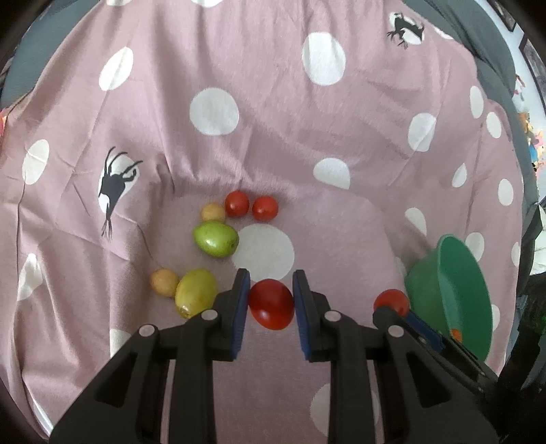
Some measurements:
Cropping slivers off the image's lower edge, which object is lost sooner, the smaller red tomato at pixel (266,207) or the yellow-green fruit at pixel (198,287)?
the yellow-green fruit
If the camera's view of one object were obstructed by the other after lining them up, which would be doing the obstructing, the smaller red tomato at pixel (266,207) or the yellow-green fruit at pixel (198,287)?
the yellow-green fruit
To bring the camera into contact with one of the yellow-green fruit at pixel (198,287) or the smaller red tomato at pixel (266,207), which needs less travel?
the yellow-green fruit
